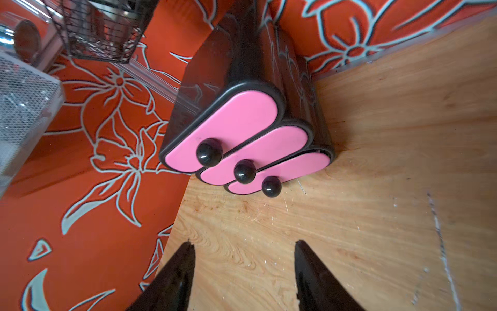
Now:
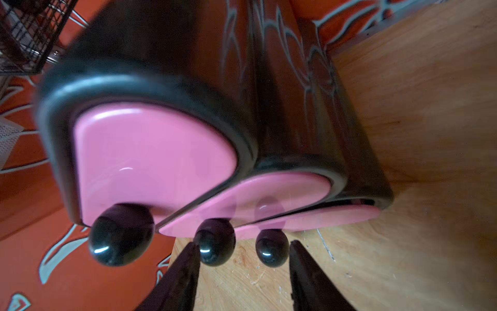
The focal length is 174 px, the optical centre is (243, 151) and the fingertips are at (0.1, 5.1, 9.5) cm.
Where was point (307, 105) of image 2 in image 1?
[301, 103]
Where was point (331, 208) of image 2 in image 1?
[307, 153]
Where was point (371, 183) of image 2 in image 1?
[325, 142]
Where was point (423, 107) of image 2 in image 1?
[355, 114]
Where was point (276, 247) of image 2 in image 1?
[274, 186]
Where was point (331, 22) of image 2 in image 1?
[315, 60]
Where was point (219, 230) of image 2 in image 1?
[249, 165]
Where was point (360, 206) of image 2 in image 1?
[320, 153]
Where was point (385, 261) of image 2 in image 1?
[330, 188]
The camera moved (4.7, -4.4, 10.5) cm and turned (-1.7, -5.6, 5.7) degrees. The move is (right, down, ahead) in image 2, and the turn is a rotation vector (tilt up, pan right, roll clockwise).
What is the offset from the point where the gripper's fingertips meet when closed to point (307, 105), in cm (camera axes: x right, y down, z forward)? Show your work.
In image 1: (301, 103)
Lens distortion: small, but non-square pixels can throw off triangulation
Depth ≈ 8.1 cm
Right of the camera ≈ 3.0 cm
Down from the camera ≈ -2.0 cm
Offset = (right, down, depth) − fingertips = (3.0, -2.0, 8.1) − (0.1, 5.1, 9.5) = (2.9, -7.1, -1.4) cm
Between the fingers? no
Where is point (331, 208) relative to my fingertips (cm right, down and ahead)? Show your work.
In image 1: (307, 153)
Lens distortion: small
Corrected for the turn = (307, 153) rotated by (1.7, 5.6, -5.7) degrees = (327, 140)
Shift in y = 140 − 208 = -68 px
Pixels from centre = 140 − 151 = -11 px
Depth = (focal length × move down − pixels from centre × move ahead) ÷ shift = (174 × (-4.4) − (-11) × 10.5) ÷ (-68) = (-765.6 − (-115.5)) ÷ (-68) = -650.1 ÷ (-68) = 9.6 cm
Right of the camera ≈ 4.9 cm
Down from the camera ≈ 2.9 cm
Offset = (right, down, depth) − fingertips = (4.9, 2.9, 9.6) − (0.1, 5.1, 9.5) = (4.8, -2.2, 0.1) cm
Between the fingers? no
